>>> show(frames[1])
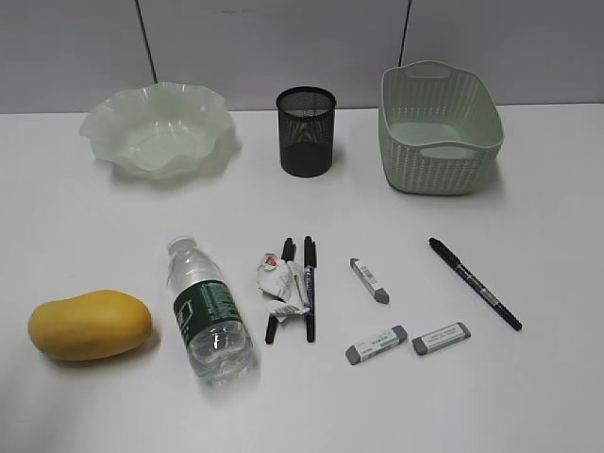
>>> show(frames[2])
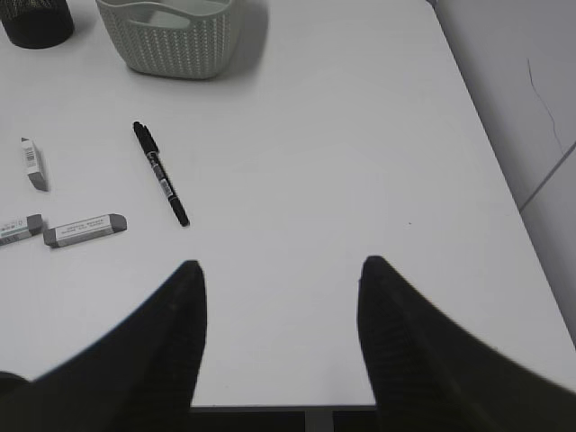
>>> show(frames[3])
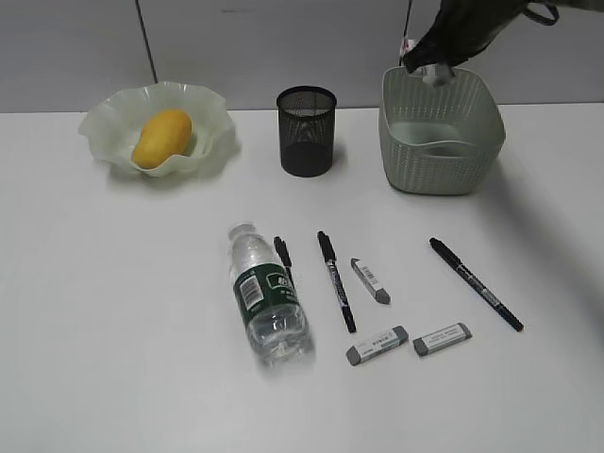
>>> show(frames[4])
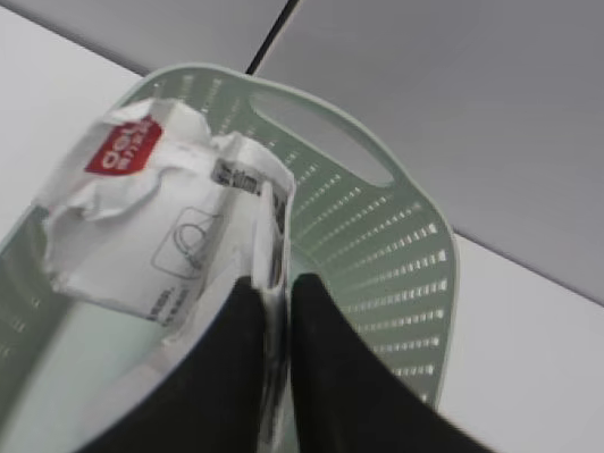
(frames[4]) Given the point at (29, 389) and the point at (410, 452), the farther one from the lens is the point at (29, 389).
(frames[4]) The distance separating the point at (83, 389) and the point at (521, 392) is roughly 23.3 centimeters.
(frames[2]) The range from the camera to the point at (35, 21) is 51.7 centimeters.
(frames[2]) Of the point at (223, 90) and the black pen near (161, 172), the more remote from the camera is the point at (223, 90).
